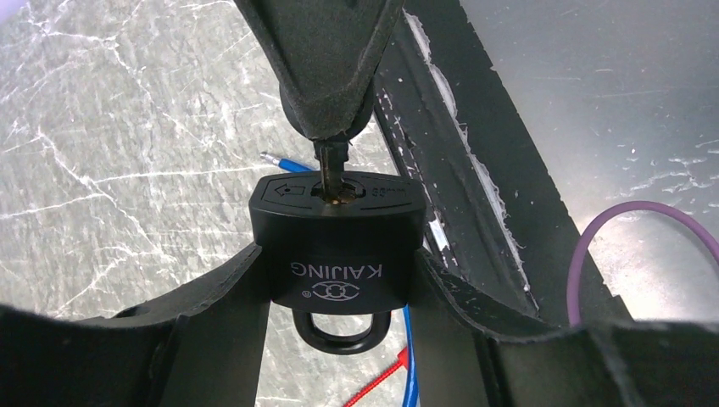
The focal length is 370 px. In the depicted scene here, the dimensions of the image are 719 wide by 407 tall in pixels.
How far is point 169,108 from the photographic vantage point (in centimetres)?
49.1

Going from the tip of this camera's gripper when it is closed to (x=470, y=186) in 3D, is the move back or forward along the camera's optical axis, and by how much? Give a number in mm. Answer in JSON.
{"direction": "forward", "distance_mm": 199}

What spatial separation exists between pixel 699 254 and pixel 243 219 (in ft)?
1.410

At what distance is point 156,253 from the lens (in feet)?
1.550

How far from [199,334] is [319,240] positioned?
0.154 ft

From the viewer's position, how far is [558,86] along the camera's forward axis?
330 mm

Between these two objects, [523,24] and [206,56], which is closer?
[523,24]

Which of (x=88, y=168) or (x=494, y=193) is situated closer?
(x=494, y=193)

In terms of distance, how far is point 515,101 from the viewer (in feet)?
1.119

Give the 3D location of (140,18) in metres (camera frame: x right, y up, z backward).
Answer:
(-0.319, 0.274, -0.529)

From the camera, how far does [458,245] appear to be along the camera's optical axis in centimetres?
34.8

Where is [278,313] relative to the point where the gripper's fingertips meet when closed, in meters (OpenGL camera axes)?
(-0.083, -0.102, -0.255)

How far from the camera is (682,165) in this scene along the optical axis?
0.961 ft

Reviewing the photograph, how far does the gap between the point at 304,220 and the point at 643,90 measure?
34.1 cm

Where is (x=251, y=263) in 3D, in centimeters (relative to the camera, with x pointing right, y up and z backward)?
(-3.3, -1.8, -11.1)

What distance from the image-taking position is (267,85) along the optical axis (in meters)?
0.441

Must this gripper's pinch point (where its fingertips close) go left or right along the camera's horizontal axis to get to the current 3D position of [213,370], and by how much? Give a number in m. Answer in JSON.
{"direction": "left", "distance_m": 0.026}

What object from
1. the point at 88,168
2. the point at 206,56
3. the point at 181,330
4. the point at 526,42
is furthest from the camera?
the point at 88,168

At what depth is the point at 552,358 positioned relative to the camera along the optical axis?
0.044 meters

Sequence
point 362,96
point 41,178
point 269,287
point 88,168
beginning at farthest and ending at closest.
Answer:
point 41,178 → point 88,168 → point 269,287 → point 362,96

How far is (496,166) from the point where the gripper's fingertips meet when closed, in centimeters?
23.9

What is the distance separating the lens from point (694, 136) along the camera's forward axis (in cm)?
29.3

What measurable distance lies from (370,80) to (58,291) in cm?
63.6

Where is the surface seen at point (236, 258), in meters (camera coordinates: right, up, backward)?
(-0.039, -0.017, -0.117)

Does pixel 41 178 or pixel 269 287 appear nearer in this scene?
pixel 269 287

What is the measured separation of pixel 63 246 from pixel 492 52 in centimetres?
62.9

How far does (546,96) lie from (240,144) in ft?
1.103
